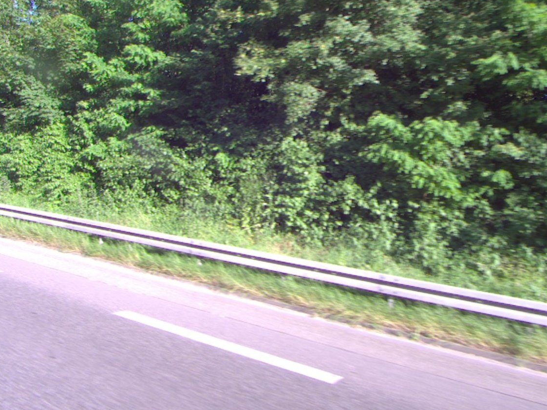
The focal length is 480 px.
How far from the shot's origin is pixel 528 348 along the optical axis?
263 inches

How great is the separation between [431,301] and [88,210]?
10813mm

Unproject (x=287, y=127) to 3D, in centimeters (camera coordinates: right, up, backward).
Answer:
(36, 199, -1288)

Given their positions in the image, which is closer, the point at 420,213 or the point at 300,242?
the point at 420,213

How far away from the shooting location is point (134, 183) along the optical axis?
48.7ft

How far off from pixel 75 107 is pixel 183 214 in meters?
9.66

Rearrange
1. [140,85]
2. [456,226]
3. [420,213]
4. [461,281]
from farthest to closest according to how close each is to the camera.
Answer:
[140,85]
[420,213]
[456,226]
[461,281]

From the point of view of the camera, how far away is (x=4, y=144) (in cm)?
1931

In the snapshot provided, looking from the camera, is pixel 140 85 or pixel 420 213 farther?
pixel 140 85

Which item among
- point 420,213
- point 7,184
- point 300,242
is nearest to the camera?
point 420,213

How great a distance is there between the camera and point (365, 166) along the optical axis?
12.2 meters

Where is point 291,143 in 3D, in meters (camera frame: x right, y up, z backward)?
(0.47, 1.56, -12.74)

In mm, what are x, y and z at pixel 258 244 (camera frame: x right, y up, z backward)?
(-367, -931, -11820)

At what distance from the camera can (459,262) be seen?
394 inches

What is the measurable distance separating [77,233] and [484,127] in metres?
10.0

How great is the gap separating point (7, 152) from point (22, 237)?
335 inches

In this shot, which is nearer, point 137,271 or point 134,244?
point 137,271

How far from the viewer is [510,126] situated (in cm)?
1089

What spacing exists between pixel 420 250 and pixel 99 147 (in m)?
10.8

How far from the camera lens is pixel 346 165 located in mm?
12253

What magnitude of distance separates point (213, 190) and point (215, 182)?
2180 mm

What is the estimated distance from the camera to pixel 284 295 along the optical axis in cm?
844

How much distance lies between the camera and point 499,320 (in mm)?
7453
